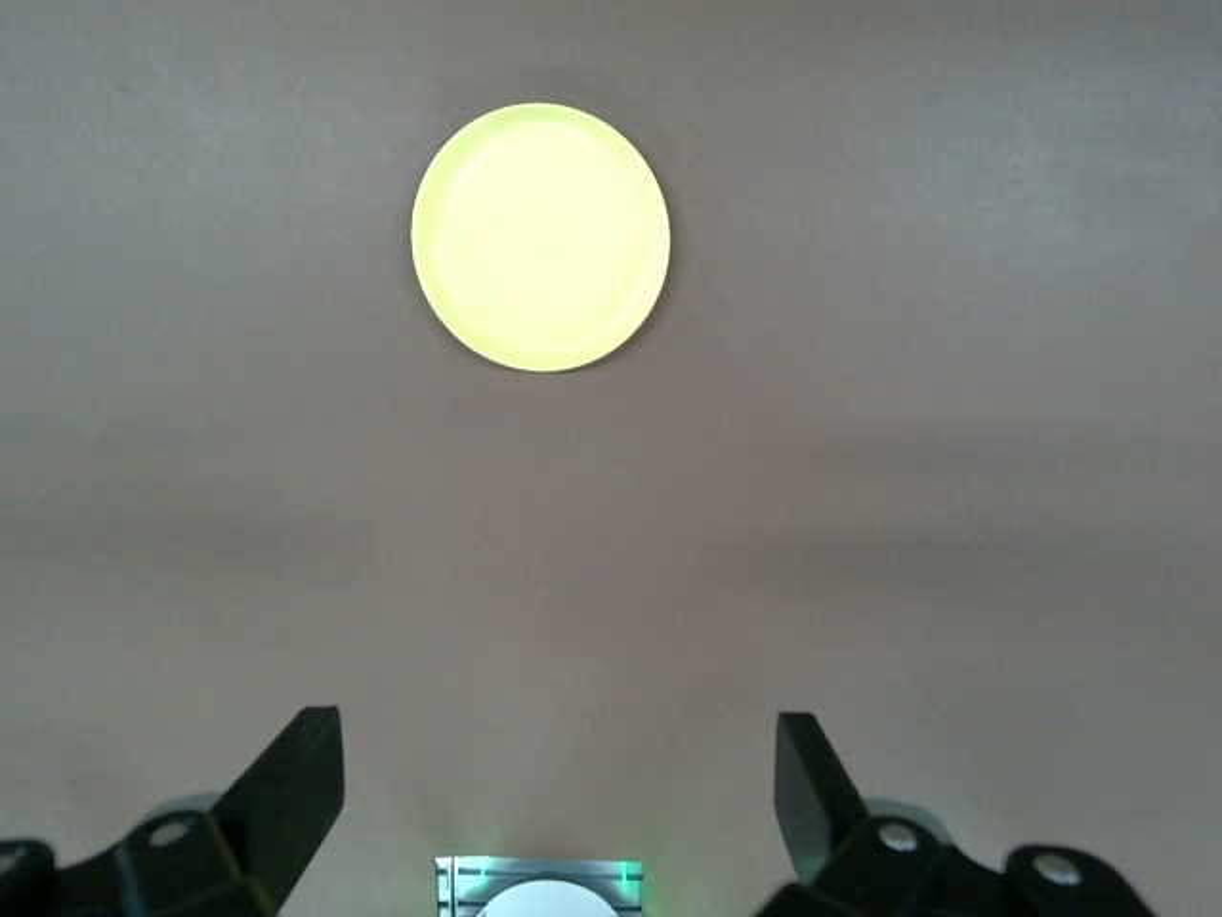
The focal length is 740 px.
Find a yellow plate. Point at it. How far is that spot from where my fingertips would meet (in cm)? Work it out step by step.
Where the fingertips would meet: pixel (567, 730), depth ≈ 16.4 cm
Yellow plate: pixel (541, 228), depth ≈ 54.2 cm
Ahead = object depth - fingertip depth = 54.2 - 16.4 = 37.8 cm
Right of the fingertips ≈ -4.4 cm
Down from the fingertips ≈ -23.1 cm
Straight-line distance = sqrt(ahead^2 + right^2 + down^2) = sqrt(37.8^2 + (-4.4)^2 + (-23.1)^2) = 44.5 cm
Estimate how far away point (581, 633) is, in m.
0.62
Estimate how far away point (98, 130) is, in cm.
52.6
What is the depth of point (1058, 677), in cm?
63.3
